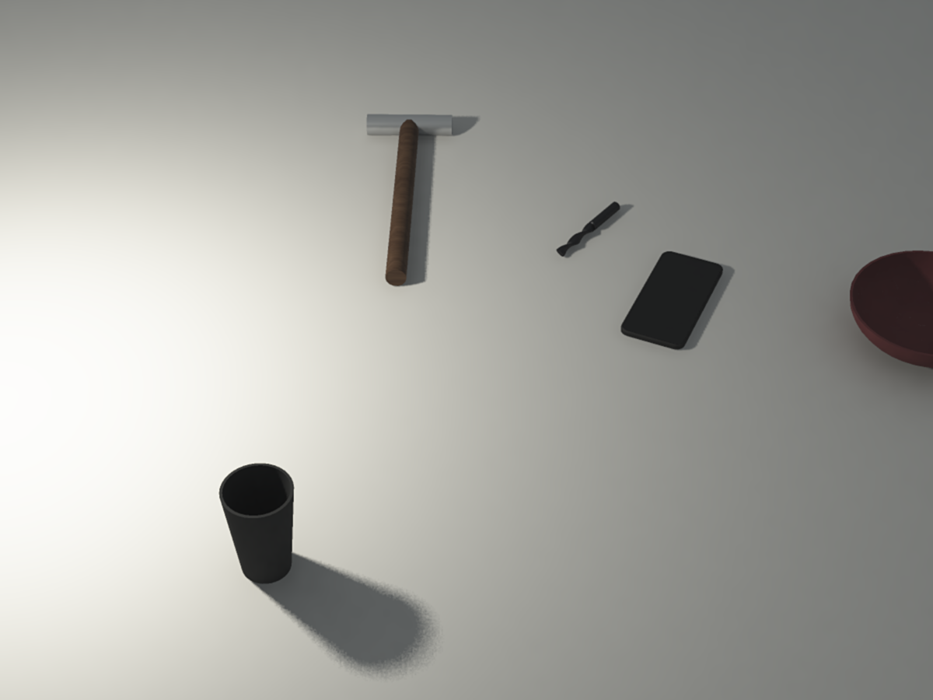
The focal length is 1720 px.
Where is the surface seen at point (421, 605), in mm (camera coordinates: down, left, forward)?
(247, 44, 1661)

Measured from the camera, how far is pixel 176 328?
6.434 feet

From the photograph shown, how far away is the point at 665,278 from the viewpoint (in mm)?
2005

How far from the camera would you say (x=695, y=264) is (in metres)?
2.024

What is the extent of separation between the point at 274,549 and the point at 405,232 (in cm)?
53.4

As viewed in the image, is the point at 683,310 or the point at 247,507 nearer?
the point at 247,507

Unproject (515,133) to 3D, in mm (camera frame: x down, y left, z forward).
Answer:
(-282, -64, 2236)

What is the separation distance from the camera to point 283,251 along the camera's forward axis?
206.2cm

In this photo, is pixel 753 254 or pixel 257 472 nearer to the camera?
pixel 257 472

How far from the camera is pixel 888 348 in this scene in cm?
186.3

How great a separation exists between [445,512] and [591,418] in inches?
8.05

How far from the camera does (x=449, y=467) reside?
5.891 ft

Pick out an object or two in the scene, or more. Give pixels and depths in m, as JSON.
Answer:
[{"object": "hammer", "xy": [404, 179], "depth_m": 2.123}, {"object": "phone", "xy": [672, 300], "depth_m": 1.976}]

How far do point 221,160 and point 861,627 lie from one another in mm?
1024

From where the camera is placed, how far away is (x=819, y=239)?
206.9 centimetres

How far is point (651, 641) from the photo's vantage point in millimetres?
1627

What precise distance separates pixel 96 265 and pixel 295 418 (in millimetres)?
365

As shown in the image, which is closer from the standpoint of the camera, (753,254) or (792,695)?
(792,695)
